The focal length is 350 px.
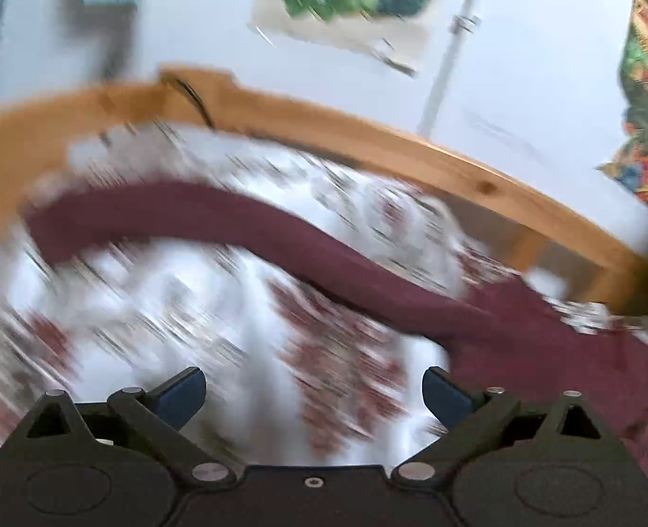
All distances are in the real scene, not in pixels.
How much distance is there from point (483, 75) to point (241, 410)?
1.712 ft

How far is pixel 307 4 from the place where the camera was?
412 mm

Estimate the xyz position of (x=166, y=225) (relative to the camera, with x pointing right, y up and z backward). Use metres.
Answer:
(-0.108, 0.027, -0.226)

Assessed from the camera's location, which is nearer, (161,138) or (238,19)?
(161,138)

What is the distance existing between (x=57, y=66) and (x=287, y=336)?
726 mm

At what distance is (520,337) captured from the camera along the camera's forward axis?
351 millimetres

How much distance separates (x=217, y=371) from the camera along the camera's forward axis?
204 millimetres

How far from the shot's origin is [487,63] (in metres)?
0.42

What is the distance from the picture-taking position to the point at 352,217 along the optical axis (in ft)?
1.20

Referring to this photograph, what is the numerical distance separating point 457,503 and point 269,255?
0.23m

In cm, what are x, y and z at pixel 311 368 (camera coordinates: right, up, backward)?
(-0.9, -7.7, -25.4)

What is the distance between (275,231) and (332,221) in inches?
3.63

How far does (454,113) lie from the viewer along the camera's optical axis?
1.529ft

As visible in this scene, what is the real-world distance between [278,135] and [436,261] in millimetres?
263

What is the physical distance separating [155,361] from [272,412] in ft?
0.27

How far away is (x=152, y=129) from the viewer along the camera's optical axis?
33.1 centimetres

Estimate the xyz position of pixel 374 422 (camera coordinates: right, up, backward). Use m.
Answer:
(0.044, -0.134, -0.274)

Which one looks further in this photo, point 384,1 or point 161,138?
point 384,1

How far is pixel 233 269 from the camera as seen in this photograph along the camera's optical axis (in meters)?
0.24

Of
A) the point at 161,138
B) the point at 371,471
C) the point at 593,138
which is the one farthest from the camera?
the point at 593,138

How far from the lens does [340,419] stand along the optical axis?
0.26 metres

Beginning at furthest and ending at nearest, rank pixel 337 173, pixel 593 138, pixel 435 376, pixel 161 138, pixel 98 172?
pixel 593 138 → pixel 337 173 → pixel 161 138 → pixel 98 172 → pixel 435 376
